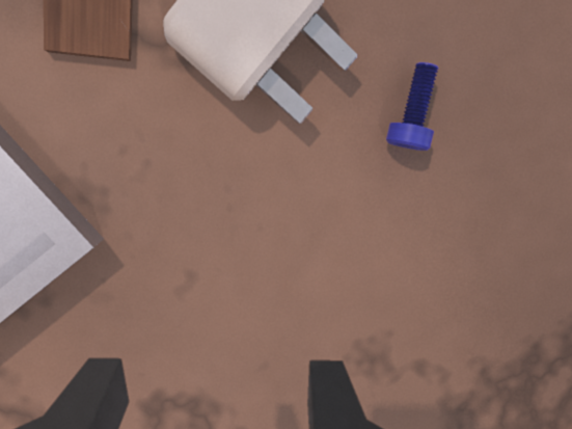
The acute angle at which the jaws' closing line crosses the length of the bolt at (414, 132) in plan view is 78 degrees.
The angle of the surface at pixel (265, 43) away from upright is 90 degrees.
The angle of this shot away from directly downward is 11 degrees.
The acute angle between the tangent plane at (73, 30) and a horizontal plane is 0 degrees.
